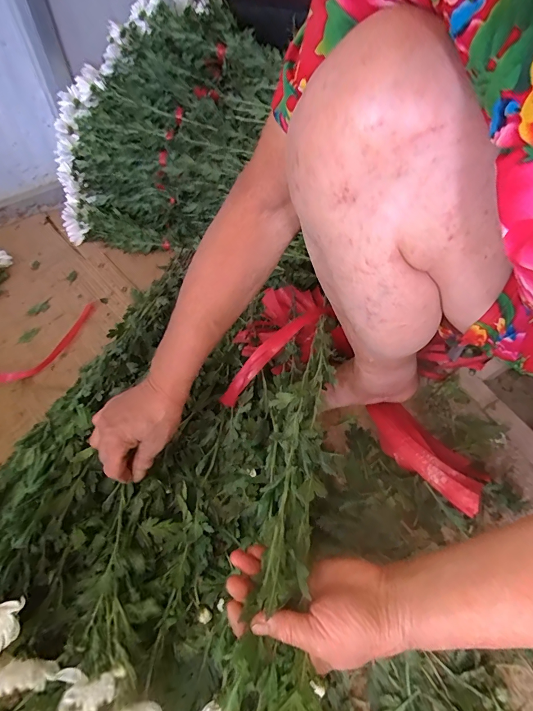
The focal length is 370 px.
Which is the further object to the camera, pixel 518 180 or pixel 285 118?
pixel 285 118

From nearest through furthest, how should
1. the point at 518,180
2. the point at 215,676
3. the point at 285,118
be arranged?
the point at 518,180 < the point at 285,118 < the point at 215,676

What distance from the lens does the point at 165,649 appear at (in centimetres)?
39.0

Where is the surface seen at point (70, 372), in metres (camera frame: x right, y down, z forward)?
(-0.341, 0.029, 0.647)

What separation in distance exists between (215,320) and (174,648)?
0.351 metres

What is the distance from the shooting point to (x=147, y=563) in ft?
1.358

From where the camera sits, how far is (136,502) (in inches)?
17.95

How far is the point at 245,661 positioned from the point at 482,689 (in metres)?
0.261

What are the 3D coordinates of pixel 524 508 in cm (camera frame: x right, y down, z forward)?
(33.7, 20.0, 48.6)

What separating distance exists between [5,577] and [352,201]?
0.466 meters

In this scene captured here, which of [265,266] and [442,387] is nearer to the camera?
[265,266]

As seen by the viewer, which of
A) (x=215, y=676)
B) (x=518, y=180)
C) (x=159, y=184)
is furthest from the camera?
(x=159, y=184)

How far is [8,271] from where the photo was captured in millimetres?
824

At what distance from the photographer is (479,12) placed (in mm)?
157

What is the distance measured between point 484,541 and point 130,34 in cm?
119.0

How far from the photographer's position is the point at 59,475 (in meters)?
0.443

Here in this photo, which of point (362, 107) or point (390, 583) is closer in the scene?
point (362, 107)

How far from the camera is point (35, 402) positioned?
588 mm

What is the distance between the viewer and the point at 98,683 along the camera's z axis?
0.335 metres

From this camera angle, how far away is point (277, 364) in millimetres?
588

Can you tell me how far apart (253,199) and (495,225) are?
215 mm

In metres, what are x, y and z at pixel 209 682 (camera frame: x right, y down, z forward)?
(-0.057, 0.327, 0.372)

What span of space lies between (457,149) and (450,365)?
474 mm
